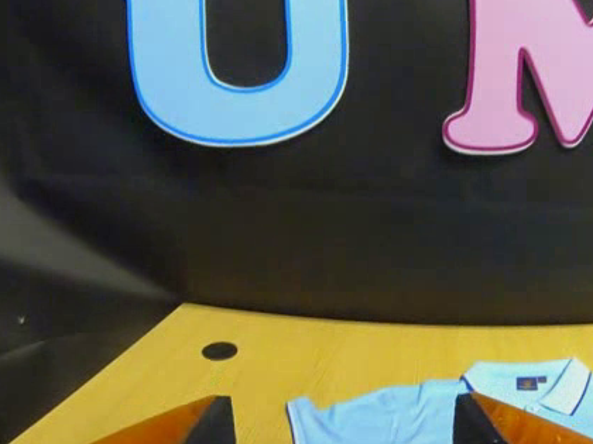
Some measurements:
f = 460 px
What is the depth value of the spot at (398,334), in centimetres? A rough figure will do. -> Roughly 65 centimetres from the viewpoint.
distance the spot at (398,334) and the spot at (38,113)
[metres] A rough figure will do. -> Just about 0.67 metres.
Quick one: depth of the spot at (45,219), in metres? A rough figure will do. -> The depth is 0.67 metres.
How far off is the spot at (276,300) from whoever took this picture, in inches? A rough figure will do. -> Estimated at 28 inches.
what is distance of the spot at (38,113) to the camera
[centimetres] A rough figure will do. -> Roughly 59 centimetres.
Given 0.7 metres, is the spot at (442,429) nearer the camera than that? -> Yes.
